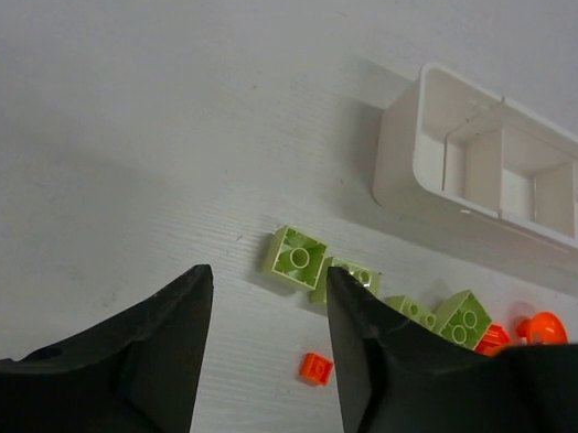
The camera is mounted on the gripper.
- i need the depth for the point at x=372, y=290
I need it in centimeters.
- I'd say 29.4 centimeters.
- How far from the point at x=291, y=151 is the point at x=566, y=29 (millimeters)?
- ~406 millimeters
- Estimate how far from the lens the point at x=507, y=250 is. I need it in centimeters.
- Close to 37.3 centimeters.
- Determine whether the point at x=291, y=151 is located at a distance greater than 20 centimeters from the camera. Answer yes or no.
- yes
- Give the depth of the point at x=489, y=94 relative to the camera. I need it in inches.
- Roughly 12.6 inches from the viewpoint.
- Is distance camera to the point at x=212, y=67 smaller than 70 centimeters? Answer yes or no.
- yes
